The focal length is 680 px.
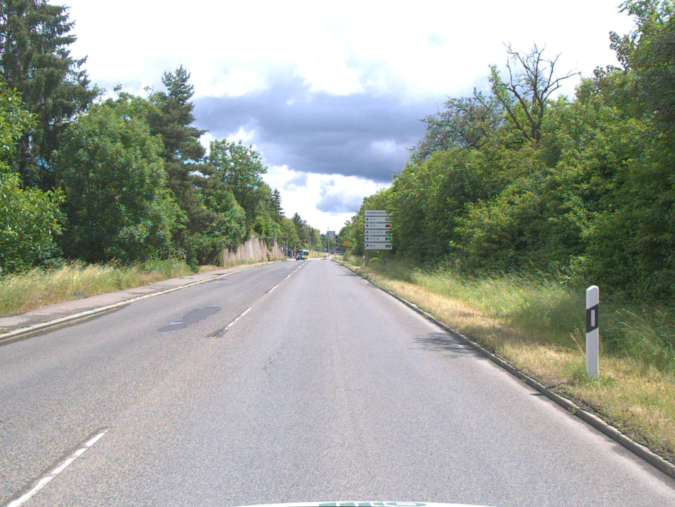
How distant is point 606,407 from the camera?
6.32 meters

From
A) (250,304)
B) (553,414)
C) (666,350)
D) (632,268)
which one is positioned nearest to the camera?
(553,414)

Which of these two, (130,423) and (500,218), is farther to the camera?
(500,218)

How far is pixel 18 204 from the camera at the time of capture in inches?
747

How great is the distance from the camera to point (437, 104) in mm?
43333

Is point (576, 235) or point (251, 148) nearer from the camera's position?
point (576, 235)

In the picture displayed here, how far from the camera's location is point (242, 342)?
1137cm

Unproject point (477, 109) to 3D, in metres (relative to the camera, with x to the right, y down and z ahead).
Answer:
(8.79, -8.58, 42.69)

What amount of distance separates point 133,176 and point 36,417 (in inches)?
1066

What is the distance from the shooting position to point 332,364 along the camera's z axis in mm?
9177

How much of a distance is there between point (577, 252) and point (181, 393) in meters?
15.3

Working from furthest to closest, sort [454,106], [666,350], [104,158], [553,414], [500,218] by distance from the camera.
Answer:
[454,106] > [104,158] > [500,218] > [666,350] > [553,414]

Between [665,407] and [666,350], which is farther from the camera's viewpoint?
[666,350]

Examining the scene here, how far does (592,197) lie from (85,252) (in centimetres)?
2307

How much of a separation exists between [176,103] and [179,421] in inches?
1629

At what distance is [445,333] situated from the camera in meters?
13.0

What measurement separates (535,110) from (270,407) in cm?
2949

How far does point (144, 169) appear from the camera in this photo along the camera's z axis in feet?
101

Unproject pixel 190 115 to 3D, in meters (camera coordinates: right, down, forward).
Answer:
(-9.60, -8.56, 44.40)

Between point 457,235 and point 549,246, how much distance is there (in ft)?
35.1

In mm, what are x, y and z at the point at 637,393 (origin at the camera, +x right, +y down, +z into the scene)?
(2989, 1330, 6799)

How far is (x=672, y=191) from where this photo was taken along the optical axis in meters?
13.0

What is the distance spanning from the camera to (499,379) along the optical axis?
8377 mm
